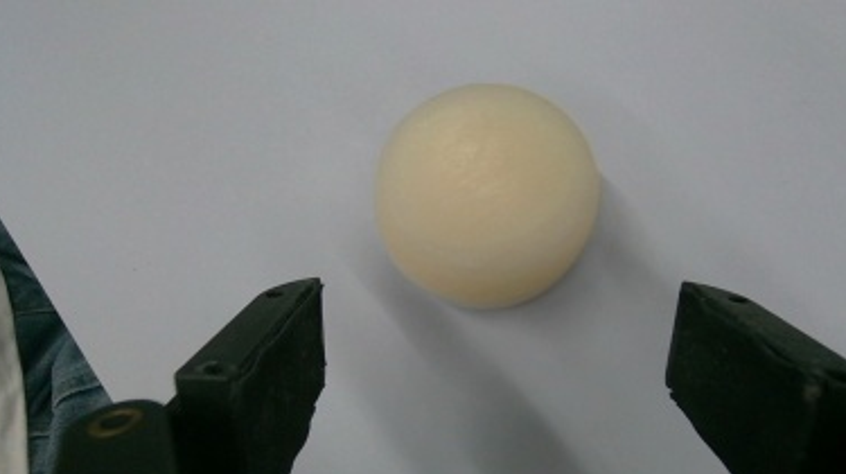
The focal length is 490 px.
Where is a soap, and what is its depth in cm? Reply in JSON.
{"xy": [486, 190], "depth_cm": 13.3}
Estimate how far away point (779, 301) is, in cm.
15.3
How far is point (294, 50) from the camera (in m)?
0.20
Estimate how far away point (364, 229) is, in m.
0.17
